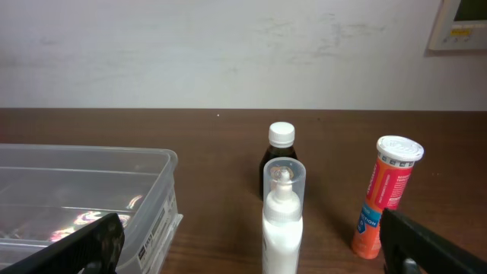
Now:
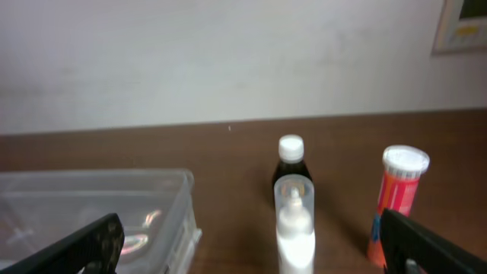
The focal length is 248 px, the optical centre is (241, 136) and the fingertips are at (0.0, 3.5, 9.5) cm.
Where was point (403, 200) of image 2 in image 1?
[394, 191]
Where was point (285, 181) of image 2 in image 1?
[276, 163]
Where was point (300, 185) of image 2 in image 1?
[291, 168]
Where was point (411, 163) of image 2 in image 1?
[405, 153]
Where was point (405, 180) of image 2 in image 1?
[398, 169]
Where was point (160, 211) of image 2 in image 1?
[141, 195]
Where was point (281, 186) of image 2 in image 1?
[270, 168]
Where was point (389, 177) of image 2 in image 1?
[382, 166]
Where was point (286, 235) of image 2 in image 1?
[273, 220]
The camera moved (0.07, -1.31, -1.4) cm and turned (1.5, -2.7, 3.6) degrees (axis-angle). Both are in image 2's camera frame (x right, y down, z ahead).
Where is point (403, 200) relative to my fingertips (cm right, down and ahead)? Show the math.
Same point in image 1: (394, 191)
Lens distortion: small
Corrected for the turn = (394, 191) rotated by (-1.5, 2.7, -3.6) degrees = (415, 189)
Disparity in x = 415 − 403 = 12 px
Pixels from centre = 415 − 241 = 174 px
Depth = (focal length × move right − pixels from centre × move ahead) ÷ disparity = (248 × 0.07 − 174 × (-1.4)) ÷ 12 = (17.36 − (-243.6)) ÷ 12 = 260.96 ÷ 12 = 21.7 cm
Right of the camera ≈ 14.4 cm
Down from the camera ≈ 5.7 cm
Offset = (right, down, depth) − fingertips = (14.4, 5.7, 21.7) − (0.0, 3.5, 9.5) = (14.4, 2.2, 12.2) cm
Would the fingertips close on that exact spot? no
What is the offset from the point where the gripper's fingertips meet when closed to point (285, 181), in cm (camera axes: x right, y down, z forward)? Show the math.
Same point in image 1: (276, 163)
Lens distortion: small
Corrected for the turn = (276, 163) rotated by (-1.5, 2.7, -3.6) degrees = (290, 167)
Disparity in y = 167 − 181 = -14 px
Pixels from centre = 167 − 136 = 31 px
Depth = (focal length × move down − pixels from centre × move ahead) ÷ disparity = (248 × (-1.31) − 31 × (-1.4)) ÷ (-14) = (-324.88 − (-43.4)) ÷ (-14) = -281.48 ÷ (-14) = 20.1 cm
Right of the camera = (x − centre x) × depth ÷ focal length = (285 − 241) × 20.1 ÷ 248 = 3.6 cm
Down from the camera = (y − centre y) × depth ÷ focal length = (181 − 136) × 20.1 ÷ 248 = 3.6 cm
Offset = (right, down, depth) − fingertips = (3.6, 3.6, 20.1) − (0.0, 3.5, 9.5) = (3.6, 0.1, 10.6) cm
Would the fingertips close on that exact spot? no
